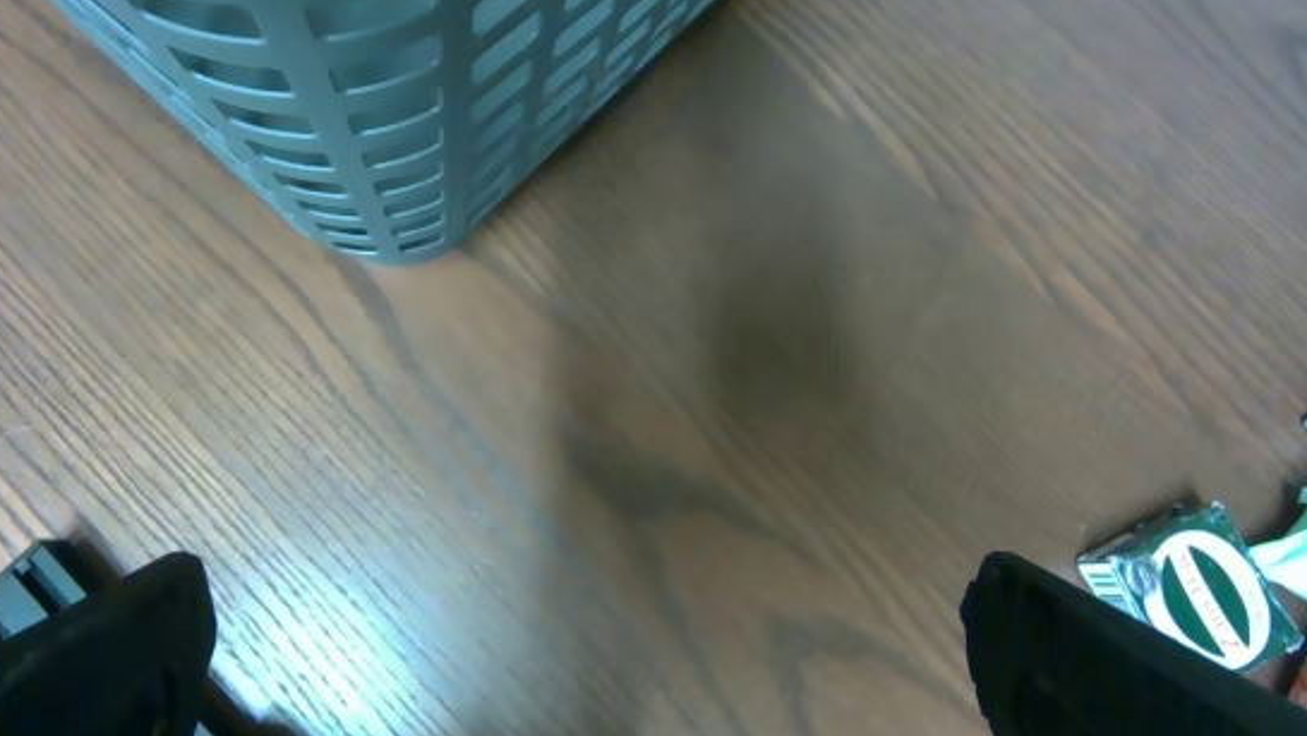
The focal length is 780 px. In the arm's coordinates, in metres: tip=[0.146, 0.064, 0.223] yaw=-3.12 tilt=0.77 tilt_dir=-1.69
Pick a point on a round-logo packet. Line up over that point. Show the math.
Round-logo packet: pixel (1183, 593)
Going straight down, the gripper lands at: (502, 582)
Offset right in the image ≈ 0.279 m
Offset up in the image ≈ -0.002 m
Image right, in the arm's axes = (cos(yaw), sin(yaw)) = (cos(-3.12), sin(-3.12)) = (-1.000, -0.022)
Image up, in the arm's axes = (-sin(yaw), cos(yaw)) = (0.022, -1.000)
Move = offset right × image right + offset up × image up = 0.279 × (-1.000, -0.022) + (-0.002) × (0.022, -1.000) = (-0.279, -0.004) m
Goal = tip + move = (0.146, 0.064) + (-0.279, -0.004) = (-0.133, 0.060) m
Length of the move = √((-0.279)² + (-0.004)²) = 0.279 m
Already lined up (within 0.02 m)? 0.279 ≥ 0.02, so no
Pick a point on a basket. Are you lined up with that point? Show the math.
Basket: pixel (413, 63)
Going straight down, the gripper lands at: (502, 582)
Offset right in the image ≈ -0.032 m
Offset up in the image ≈ 0.120 m
Image right, in the arm's axes = (cos(yaw), sin(yaw)) = (cos(-3.12), sin(-3.12)) = (-1.000, -0.022)
Image up, in the arm's axes = (-sin(yaw), cos(yaw)) = (0.022, -1.000)
Move = offset right × image right + offset up × image up = -0.032 × (-1.000, -0.022) + 0.120 × (0.022, -1.000) = (0.035, -0.119) m
Goal = tip + move = (0.146, 0.064) + (0.035, -0.119) = (0.181, -0.055) m
Length of the move = √(0.035² + (-0.119)²) = 0.124 m
Lined up (within 0.02 m)? 0.124 ≥ 0.02, so no
